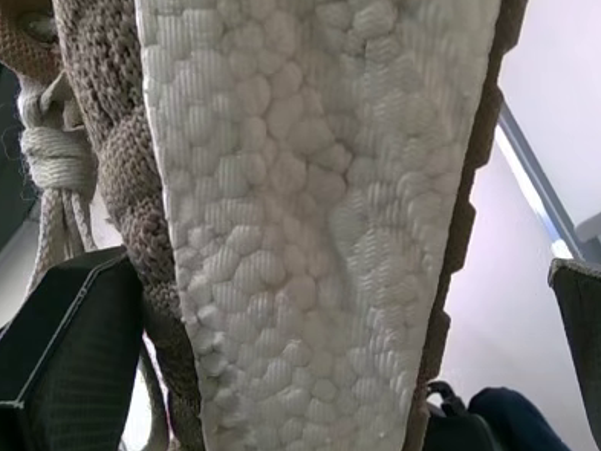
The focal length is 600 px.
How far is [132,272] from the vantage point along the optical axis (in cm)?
8.6

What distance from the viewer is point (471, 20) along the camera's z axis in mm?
72

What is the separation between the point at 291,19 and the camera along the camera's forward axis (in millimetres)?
71

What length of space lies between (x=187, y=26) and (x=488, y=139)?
0.042 m

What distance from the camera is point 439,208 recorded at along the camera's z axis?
8.1 centimetres

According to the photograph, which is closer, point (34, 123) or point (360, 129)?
point (360, 129)

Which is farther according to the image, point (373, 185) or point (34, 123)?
point (34, 123)

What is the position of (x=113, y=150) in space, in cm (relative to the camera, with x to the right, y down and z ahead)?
(-2.7, -1.1, 8.7)

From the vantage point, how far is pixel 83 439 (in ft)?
0.244

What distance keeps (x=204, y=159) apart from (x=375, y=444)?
0.055m

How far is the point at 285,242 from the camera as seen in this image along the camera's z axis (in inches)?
3.14

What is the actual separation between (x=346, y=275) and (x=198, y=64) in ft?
0.113

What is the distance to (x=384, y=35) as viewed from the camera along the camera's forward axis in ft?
0.235

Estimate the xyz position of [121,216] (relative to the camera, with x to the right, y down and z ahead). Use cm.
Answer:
(-2.7, -0.1, 9.0)

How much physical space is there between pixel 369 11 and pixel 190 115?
0.080 feet

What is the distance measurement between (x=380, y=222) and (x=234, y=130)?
0.90 inches

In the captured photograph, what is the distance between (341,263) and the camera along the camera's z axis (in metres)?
0.084

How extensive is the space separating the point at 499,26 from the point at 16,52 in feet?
0.279

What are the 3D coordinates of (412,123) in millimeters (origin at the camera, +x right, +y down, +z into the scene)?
(14, -13, 76)

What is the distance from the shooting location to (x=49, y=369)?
6.8cm

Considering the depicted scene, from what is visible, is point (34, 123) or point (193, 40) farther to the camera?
point (34, 123)
